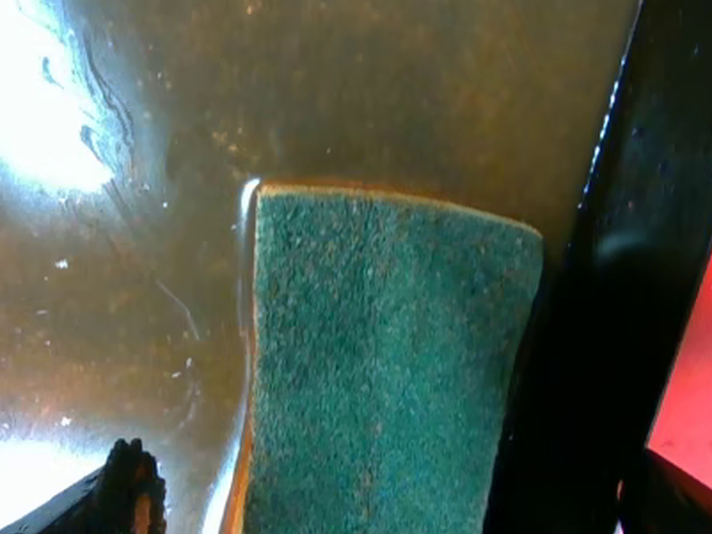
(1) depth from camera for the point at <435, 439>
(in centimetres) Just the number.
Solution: 11.5
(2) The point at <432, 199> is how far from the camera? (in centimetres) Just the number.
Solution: 13.0
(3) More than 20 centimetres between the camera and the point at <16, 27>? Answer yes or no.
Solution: no
